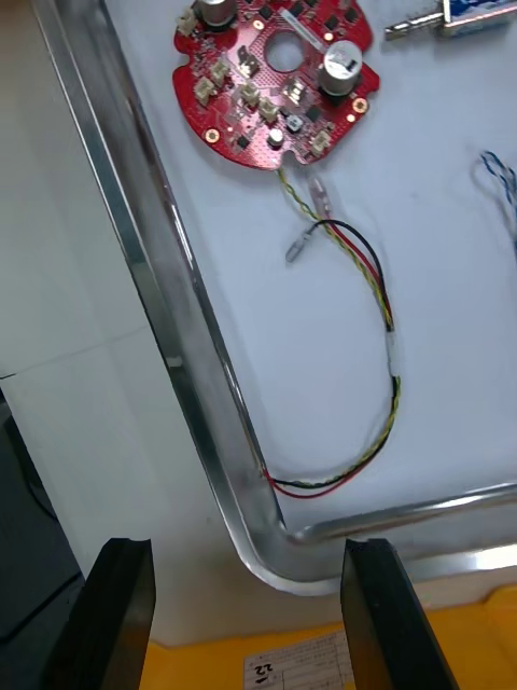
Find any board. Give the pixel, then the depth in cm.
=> (274, 81), 19.1 cm
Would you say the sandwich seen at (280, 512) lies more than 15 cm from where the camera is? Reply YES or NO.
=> I don't see any sandwich in this image.
